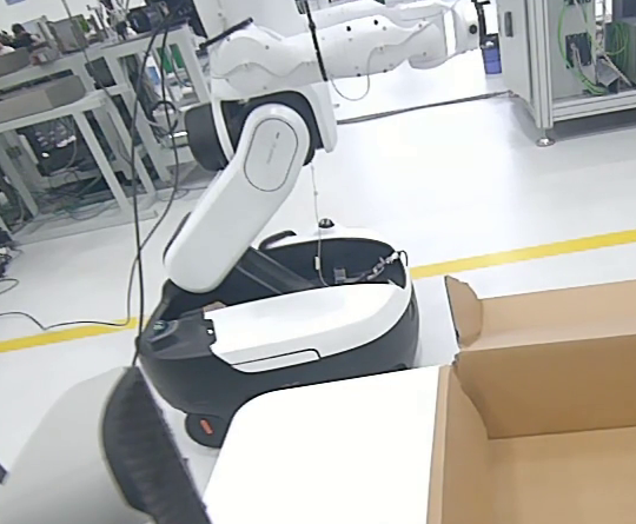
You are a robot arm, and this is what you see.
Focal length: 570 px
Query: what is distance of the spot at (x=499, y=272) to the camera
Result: Roughly 2.01 m.
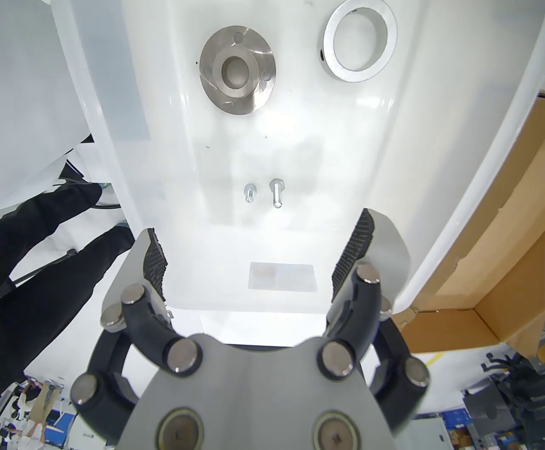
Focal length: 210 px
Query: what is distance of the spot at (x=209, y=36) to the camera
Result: Roughly 0.14 m.
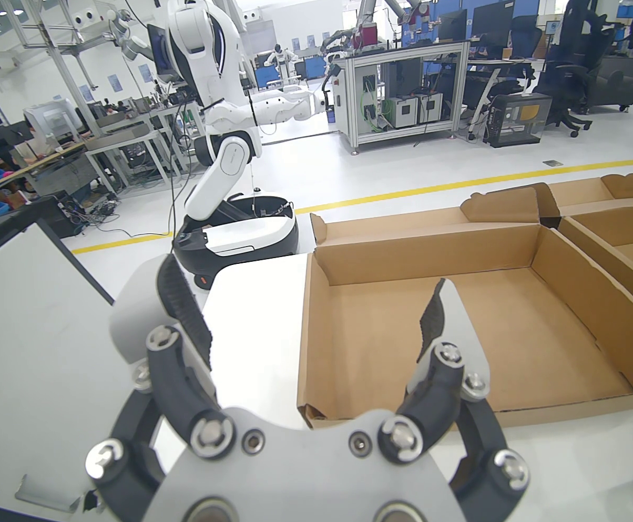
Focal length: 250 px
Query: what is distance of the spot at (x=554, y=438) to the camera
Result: Roughly 0.20 m.
